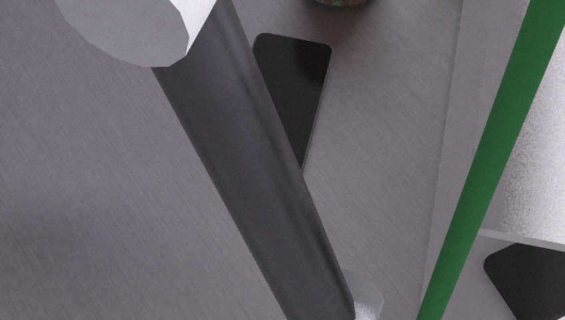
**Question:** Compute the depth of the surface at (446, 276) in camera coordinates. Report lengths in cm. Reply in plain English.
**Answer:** I'd say 52.1 cm.

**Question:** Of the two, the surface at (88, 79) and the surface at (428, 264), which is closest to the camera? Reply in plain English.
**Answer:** The surface at (428, 264) is the nearer one.

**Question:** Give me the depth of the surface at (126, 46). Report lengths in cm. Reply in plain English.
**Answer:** The depth is 33.9 cm.

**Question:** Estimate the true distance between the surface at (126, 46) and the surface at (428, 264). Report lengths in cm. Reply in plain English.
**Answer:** Looks like 43.1 cm.

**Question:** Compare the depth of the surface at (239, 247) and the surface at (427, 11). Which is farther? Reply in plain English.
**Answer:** The surface at (427, 11).

